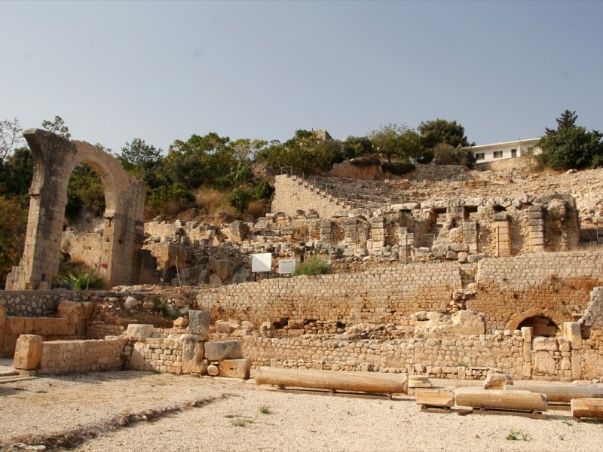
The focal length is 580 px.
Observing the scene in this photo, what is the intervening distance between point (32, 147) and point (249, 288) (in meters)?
7.31

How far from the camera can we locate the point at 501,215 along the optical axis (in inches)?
794

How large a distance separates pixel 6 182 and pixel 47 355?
30.5 m

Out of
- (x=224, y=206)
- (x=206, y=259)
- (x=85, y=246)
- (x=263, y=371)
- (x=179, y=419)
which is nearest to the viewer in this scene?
(x=179, y=419)

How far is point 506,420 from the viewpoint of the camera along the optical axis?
8.22m

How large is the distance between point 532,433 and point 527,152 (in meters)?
47.3

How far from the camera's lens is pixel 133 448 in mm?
6091

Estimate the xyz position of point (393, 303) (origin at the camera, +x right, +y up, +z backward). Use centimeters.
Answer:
(247, -209, -1568)

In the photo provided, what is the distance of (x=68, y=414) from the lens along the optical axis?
7.13 metres

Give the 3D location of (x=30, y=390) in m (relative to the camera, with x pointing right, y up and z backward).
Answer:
(-3.99, -2.43, -8.59)

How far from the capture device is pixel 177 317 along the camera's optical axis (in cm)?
1642

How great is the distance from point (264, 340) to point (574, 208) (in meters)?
12.6

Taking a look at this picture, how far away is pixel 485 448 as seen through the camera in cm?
679

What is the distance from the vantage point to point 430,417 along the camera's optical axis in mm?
8249

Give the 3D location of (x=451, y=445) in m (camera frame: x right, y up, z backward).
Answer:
(1.76, -2.58, -6.87)

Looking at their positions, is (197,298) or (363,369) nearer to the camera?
(363,369)

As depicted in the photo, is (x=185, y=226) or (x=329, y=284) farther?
(x=185, y=226)

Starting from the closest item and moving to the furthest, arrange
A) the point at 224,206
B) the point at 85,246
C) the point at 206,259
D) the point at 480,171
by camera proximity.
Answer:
the point at 206,259
the point at 85,246
the point at 224,206
the point at 480,171

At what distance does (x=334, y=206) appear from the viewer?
30.8m

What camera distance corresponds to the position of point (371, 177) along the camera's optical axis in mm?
41707

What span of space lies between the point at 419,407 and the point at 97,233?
21861mm

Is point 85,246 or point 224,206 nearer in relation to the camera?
point 85,246

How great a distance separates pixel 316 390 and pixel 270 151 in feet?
110
